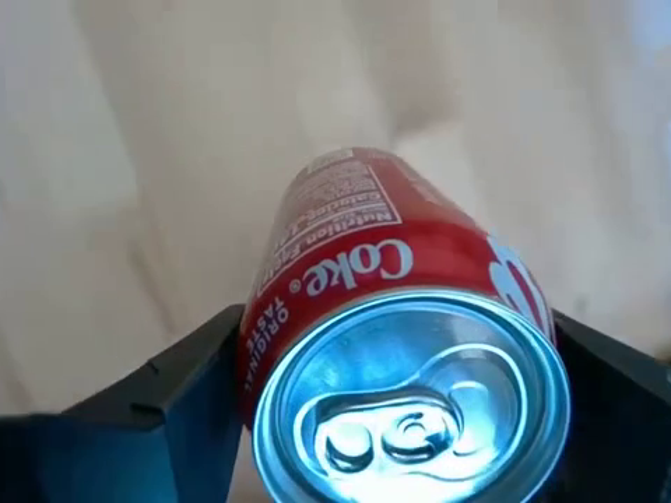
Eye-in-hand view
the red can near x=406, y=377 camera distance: 7.7 cm
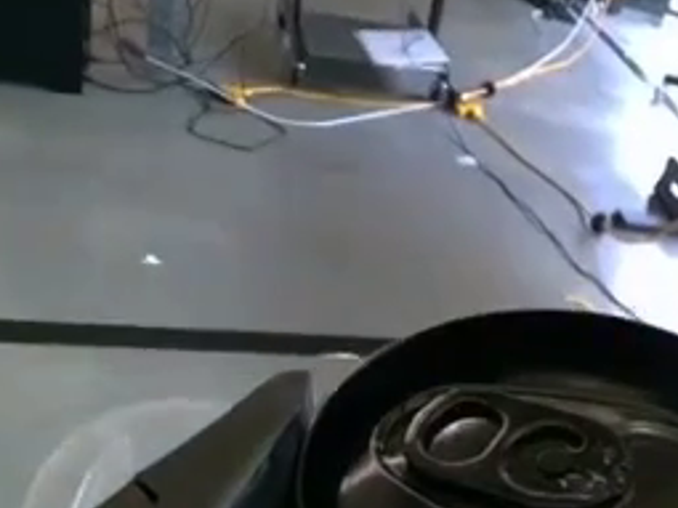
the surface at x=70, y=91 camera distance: 268.6 cm
